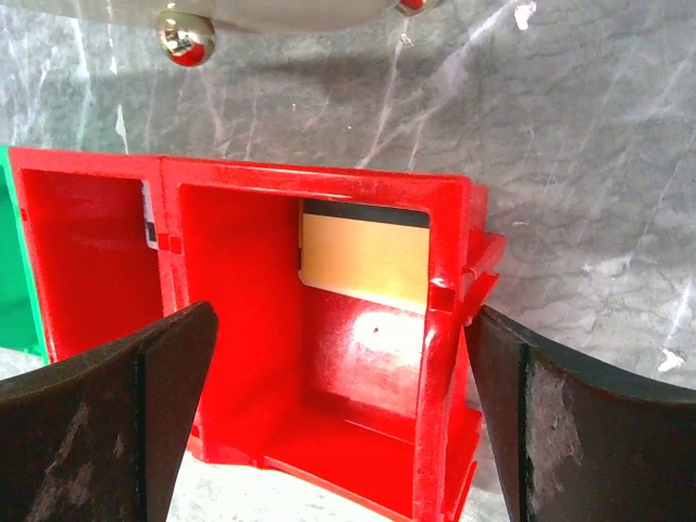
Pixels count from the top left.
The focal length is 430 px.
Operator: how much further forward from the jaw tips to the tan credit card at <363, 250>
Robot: Around 2.0 in forward.
